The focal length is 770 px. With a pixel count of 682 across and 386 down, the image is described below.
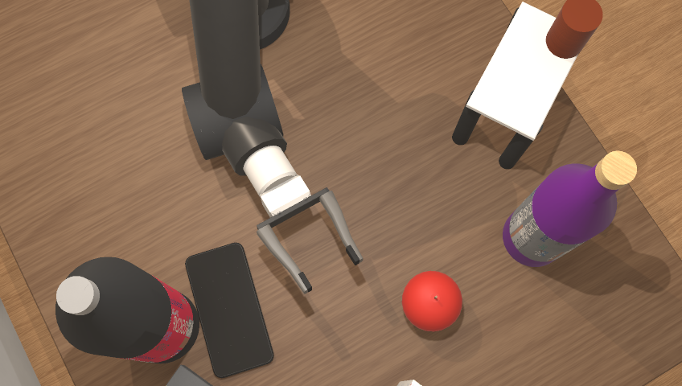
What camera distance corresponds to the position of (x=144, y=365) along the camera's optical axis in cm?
90.5

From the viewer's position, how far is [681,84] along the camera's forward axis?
5.908ft

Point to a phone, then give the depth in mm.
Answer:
[229, 310], 913 mm

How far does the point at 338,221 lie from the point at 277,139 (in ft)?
0.391

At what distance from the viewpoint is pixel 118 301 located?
0.654m

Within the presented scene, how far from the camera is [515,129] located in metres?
0.832

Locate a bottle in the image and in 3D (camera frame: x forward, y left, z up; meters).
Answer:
[567, 209], at (0.732, -0.216, -0.016)

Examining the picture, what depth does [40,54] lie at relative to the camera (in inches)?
39.54

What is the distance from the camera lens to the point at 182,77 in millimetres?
996

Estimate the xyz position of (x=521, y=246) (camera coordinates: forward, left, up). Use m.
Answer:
(0.879, -0.207, -0.061)

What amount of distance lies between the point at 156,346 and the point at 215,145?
24.8 centimetres

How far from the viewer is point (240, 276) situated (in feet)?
3.029

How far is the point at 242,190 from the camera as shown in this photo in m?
0.958

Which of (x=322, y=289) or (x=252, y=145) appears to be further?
(x=322, y=289)

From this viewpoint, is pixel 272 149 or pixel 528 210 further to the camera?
pixel 272 149

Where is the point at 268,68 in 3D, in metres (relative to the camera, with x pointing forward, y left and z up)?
(0.999, 0.095, 0.162)

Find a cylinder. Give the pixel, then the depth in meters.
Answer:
[573, 27], 0.790 meters

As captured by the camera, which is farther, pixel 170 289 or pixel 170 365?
pixel 170 365

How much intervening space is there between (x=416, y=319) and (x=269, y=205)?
21.1cm

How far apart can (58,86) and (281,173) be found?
13.52 inches
